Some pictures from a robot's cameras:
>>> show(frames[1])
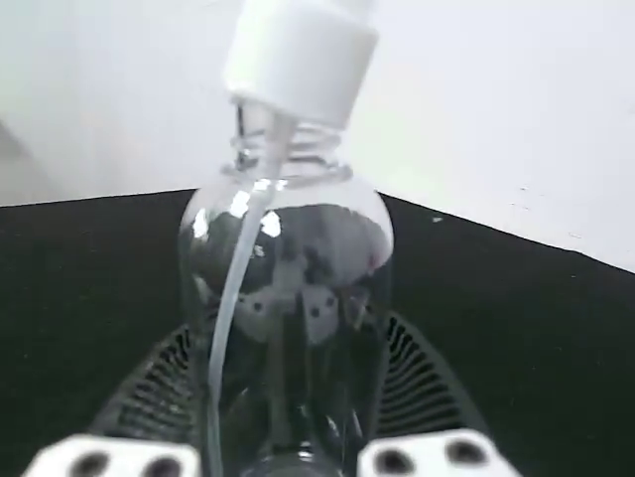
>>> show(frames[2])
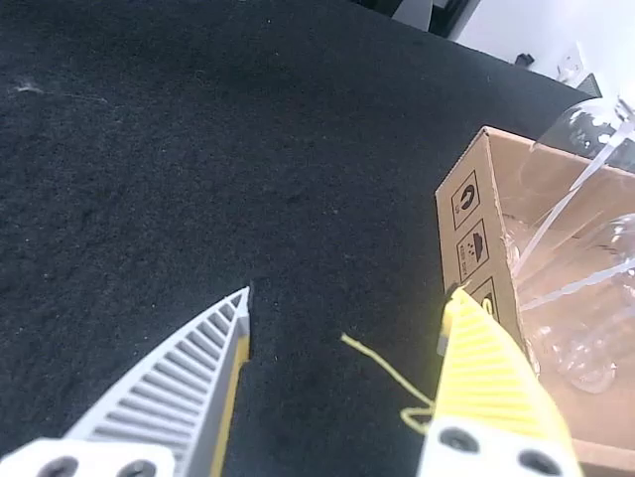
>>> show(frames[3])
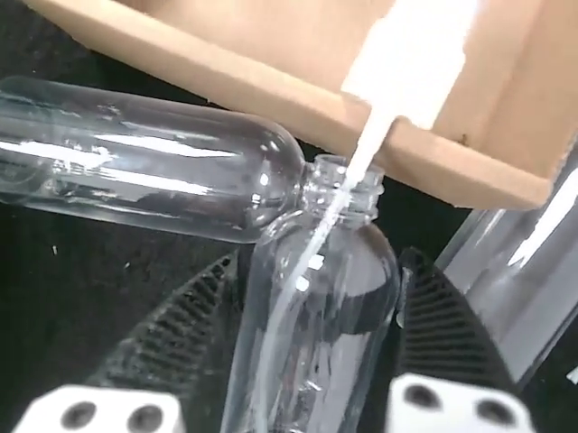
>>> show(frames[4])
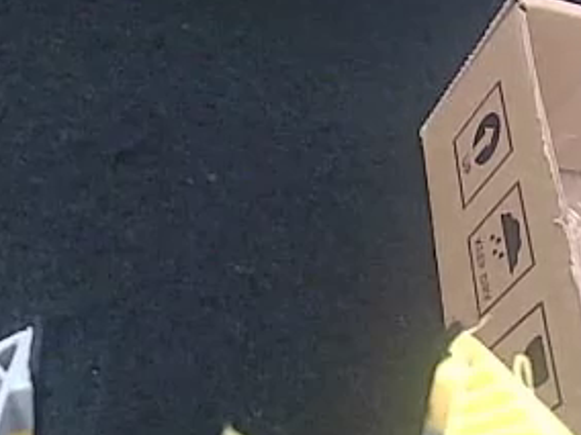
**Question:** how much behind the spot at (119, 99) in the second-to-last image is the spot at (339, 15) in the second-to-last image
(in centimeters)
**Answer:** 2.7 centimeters

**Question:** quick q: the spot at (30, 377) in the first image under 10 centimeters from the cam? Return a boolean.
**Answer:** False

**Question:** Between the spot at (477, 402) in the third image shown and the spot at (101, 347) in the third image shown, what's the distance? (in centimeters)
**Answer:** 13.4 centimeters

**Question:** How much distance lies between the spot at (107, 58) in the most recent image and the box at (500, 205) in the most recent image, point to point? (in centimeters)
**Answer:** 11.2 centimeters

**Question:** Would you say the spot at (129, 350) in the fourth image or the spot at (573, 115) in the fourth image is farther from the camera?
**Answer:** The spot at (573, 115) in the fourth image

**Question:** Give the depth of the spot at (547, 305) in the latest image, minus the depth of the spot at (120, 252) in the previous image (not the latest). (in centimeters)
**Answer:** 3.6 centimeters

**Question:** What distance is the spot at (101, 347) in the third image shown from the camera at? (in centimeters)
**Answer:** 15.7 centimeters

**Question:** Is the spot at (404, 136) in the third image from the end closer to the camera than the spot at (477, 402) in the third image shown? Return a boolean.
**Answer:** False

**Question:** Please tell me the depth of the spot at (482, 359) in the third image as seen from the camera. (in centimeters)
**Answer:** 8.6 centimeters

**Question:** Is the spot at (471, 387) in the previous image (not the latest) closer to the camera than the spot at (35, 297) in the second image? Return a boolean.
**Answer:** True

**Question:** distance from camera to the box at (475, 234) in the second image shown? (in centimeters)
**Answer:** 21.0 centimeters

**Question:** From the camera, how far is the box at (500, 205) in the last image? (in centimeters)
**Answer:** 22.3 centimeters

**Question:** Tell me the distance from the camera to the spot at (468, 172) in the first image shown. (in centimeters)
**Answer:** 41.0 centimeters

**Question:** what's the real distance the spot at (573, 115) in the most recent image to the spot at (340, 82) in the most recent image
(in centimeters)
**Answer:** 6.4 centimeters

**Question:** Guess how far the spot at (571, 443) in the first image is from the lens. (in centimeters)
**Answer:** 14.9 centimeters

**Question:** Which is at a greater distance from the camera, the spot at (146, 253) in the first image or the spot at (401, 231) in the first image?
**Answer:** The spot at (401, 231) in the first image

